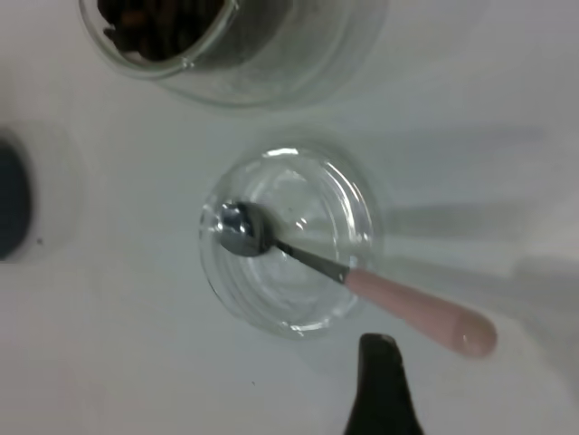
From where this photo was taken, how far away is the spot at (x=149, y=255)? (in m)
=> Approximately 0.317 m.
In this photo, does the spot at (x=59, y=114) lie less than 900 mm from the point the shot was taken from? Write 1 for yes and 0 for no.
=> 1
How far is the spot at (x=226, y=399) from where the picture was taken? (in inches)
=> About 11.5 in.
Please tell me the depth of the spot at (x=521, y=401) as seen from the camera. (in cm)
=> I'd say 21.1 cm.
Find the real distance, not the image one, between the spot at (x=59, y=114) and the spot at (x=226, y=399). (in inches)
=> Close to 8.1 in.
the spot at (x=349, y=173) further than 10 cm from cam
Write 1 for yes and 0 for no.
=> 1
